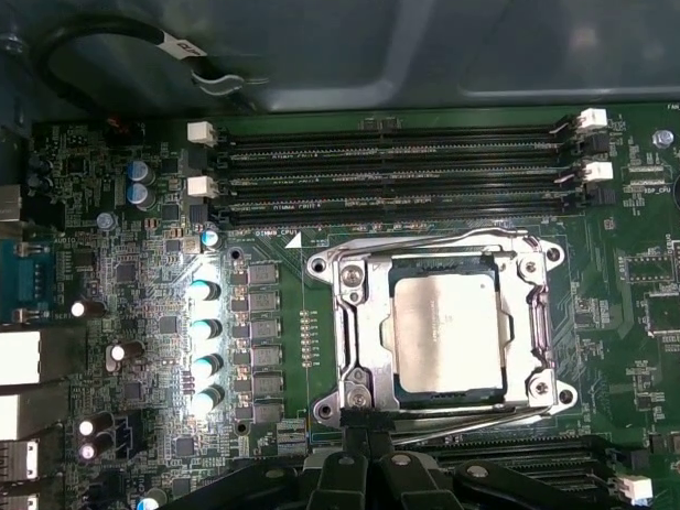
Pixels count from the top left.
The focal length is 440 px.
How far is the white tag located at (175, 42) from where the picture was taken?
I'd say 13.4 cm.
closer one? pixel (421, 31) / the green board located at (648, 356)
I'd say pixel (421, 31).
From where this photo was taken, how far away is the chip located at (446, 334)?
Approximately 16.5 cm.
